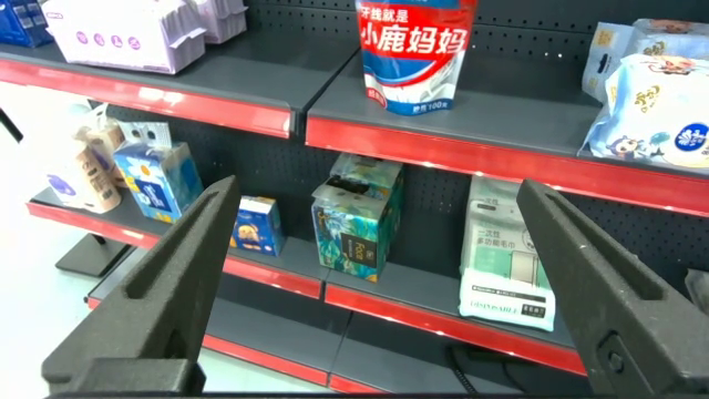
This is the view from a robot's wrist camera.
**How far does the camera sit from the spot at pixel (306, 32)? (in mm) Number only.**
697

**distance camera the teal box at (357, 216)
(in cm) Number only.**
63.4

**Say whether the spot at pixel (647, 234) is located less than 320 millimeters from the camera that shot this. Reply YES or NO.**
NO

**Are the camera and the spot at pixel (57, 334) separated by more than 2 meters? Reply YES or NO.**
NO

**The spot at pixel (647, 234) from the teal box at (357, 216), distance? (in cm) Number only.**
60.2

